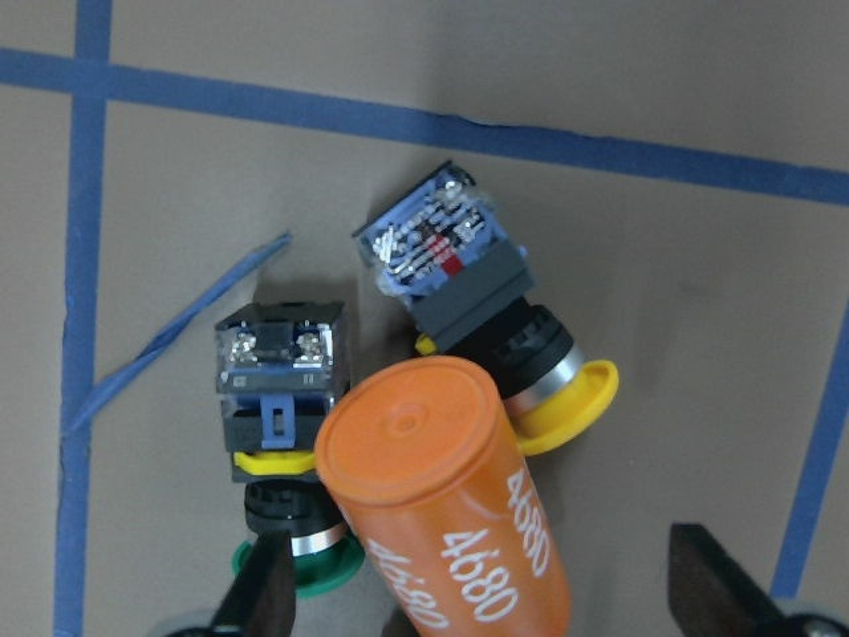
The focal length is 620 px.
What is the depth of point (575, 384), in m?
0.164
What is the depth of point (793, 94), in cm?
17.9
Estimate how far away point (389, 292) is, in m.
0.158
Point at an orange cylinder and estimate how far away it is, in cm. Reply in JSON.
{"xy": [422, 467], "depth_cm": 12.8}
